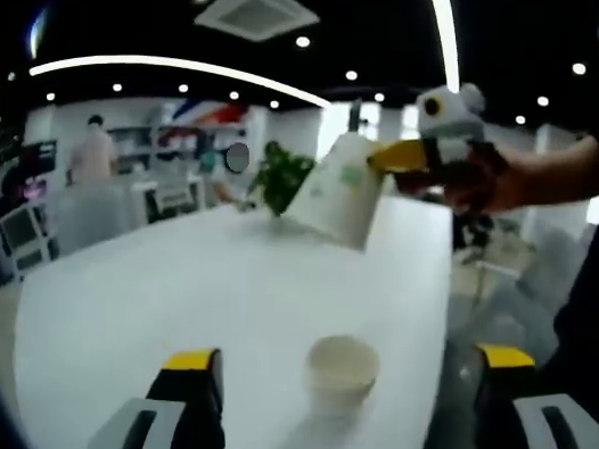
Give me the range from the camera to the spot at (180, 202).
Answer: about 2.76 metres
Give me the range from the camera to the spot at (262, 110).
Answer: about 6.25 metres
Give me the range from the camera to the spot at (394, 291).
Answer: about 0.53 metres
